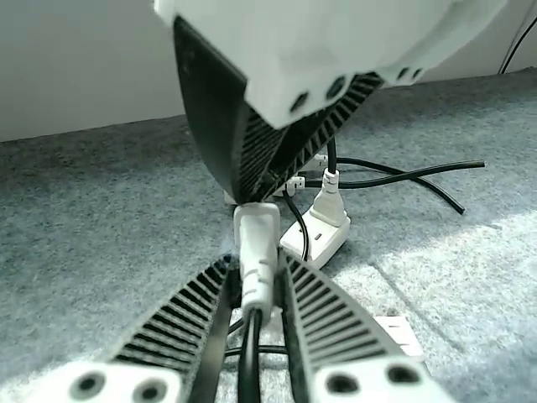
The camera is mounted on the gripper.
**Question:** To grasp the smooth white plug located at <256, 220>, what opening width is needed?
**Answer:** ~1.2cm

